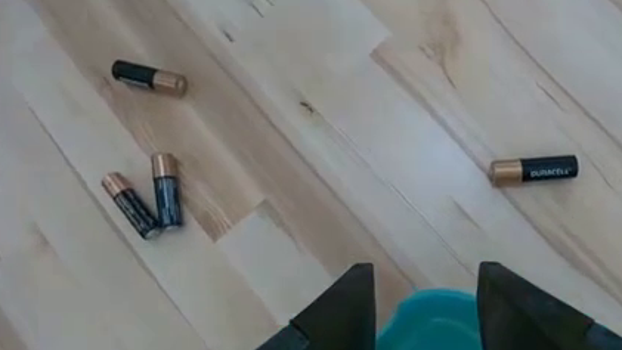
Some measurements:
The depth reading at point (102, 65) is 36.3 cm.
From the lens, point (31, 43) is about 38.1 cm away.
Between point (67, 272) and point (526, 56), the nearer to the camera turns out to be point (526, 56).
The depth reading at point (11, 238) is 35.1 cm.
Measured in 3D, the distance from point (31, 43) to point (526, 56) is 34.8 cm.
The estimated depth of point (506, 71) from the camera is 29.2 cm.
